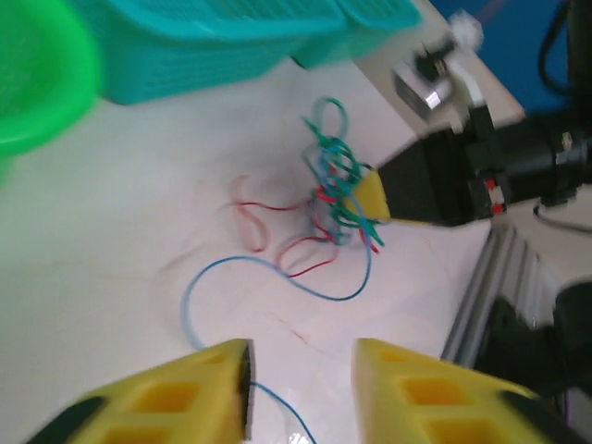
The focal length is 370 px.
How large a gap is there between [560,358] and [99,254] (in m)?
0.389

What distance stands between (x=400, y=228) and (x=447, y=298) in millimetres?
94

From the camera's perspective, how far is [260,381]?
0.240 meters

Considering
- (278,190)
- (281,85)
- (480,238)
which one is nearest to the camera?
(278,190)

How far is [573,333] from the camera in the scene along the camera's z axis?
314mm

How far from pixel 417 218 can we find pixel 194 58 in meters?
0.197

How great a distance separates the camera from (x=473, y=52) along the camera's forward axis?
55.9cm

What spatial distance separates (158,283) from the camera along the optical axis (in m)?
0.234

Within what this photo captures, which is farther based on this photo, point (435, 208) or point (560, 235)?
point (560, 235)

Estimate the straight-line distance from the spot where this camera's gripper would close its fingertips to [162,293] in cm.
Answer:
16.5

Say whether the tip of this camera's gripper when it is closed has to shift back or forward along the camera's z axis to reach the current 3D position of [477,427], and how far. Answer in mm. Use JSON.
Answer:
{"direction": "back", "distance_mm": 35}

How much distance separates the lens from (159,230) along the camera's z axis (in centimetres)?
25.3

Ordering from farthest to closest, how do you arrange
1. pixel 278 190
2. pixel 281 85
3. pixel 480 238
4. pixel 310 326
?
pixel 480 238, pixel 281 85, pixel 278 190, pixel 310 326

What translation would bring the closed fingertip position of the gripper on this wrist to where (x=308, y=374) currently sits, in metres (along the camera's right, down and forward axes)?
(0.007, 0.076, 0.169)

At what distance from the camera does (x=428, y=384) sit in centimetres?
7.2

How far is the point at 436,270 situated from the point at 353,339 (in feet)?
0.564

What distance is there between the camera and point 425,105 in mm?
256

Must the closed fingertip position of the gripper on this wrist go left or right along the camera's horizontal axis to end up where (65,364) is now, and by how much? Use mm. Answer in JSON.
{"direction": "left", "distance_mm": 121}

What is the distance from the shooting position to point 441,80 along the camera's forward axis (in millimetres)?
247

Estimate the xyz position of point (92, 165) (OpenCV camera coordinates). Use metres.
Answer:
(-0.141, -0.039, 0.249)

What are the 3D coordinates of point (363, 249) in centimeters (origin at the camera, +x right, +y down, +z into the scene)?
(6.7, 2.8, 36.8)

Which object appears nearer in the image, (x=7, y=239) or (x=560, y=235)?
(x=7, y=239)

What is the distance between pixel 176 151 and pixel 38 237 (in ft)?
0.398

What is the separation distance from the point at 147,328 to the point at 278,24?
0.236 metres

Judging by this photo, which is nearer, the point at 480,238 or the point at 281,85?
the point at 281,85

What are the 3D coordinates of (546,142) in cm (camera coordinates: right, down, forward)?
(15.2, -4.8, 21.8)

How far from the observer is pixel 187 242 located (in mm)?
261
